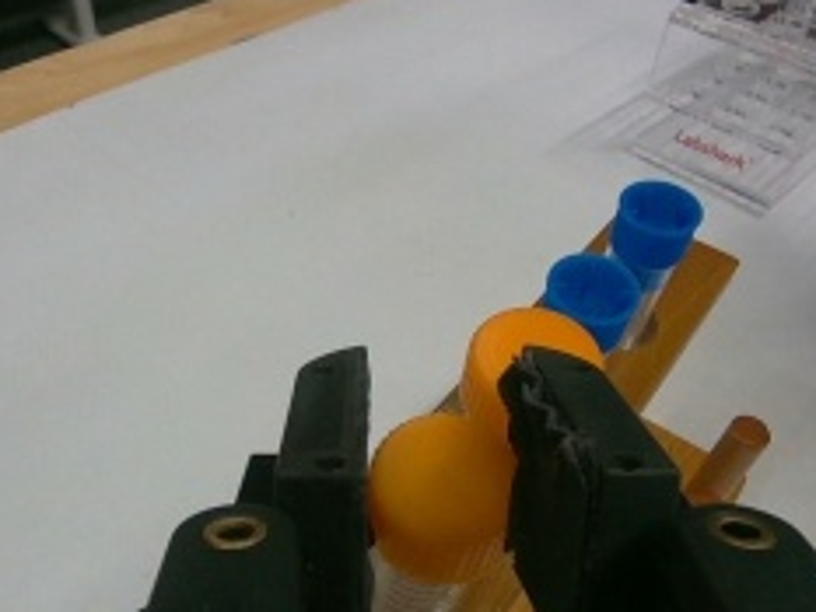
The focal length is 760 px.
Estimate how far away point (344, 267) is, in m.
0.322
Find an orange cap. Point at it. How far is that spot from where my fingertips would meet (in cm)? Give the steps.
Where the fingertips would meet: pixel (435, 439), depth ≈ 11.4 cm
Orange cap: pixel (439, 477), depth ≈ 9.0 cm
Forward = object depth - fingertip depth = 9.0 - 11.4 = -2.4 cm
Right of the fingertips ≈ -0.2 cm
Down from the fingertips ≈ 0.3 cm
Total distance = √(forward² + right² + down²) = √((-2.4)² + (-0.2)² + 0.3²) = 2.4 cm
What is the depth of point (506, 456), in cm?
9.4
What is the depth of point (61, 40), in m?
1.739
